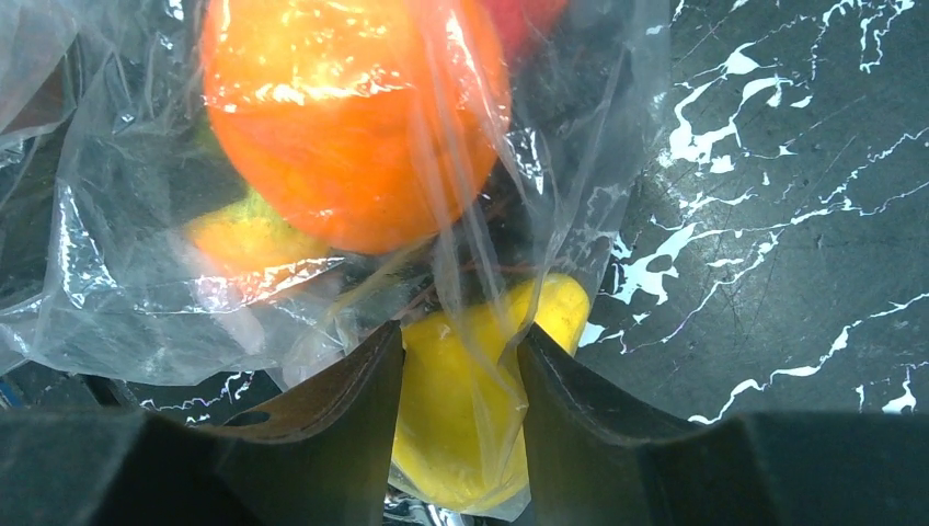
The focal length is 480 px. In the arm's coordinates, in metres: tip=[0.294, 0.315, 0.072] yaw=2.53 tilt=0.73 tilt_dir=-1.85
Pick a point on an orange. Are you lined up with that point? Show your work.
Orange: at (356, 87)
Where the gripper would land if lowered vertically: (460, 327)
Error right in the picture ~ -0.036 m
Error up in the picture ~ 0.076 m
Picture right, in the arm's axes = (cos(yaw), sin(yaw)) = (cos(2.53), sin(2.53)) = (-0.819, 0.574)
Picture up, in the arm's axes = (-sin(yaw), cos(yaw)) = (-0.574, -0.819)
Move = error right * picture right + error up * picture up = -0.036 * (-0.819, 0.574) + 0.076 * (-0.574, -0.819) = (-0.014, -0.083) m
Target = tip + move = (0.294, 0.315) + (-0.014, -0.083) = (0.280, 0.232) m
Distance to move = sqrt((-0.014)**2 + (-0.083)**2) = 0.084 m
Lined up (within 0.02 m)? 0.084 >= 0.02, so no
